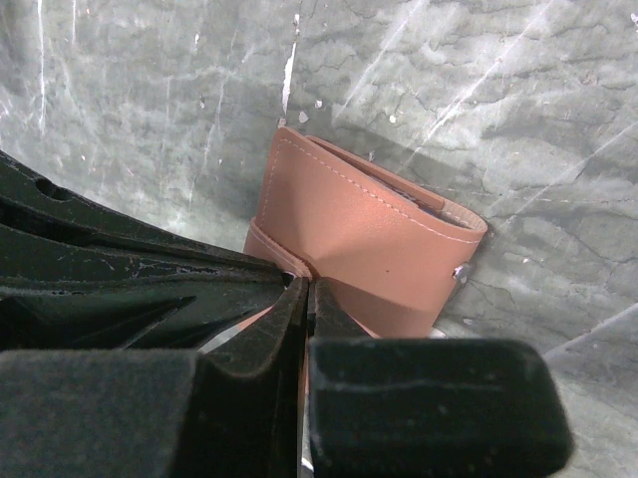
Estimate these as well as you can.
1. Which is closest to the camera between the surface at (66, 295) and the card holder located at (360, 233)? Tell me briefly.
The surface at (66, 295) is nearer.
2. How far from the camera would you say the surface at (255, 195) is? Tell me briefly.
It's 17.3 cm away.
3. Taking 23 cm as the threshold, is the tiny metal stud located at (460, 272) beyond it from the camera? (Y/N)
N
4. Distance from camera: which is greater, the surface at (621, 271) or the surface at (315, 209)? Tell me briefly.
That would be the surface at (315, 209).
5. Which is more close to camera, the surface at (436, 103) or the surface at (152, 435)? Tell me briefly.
The surface at (152, 435) is closer.
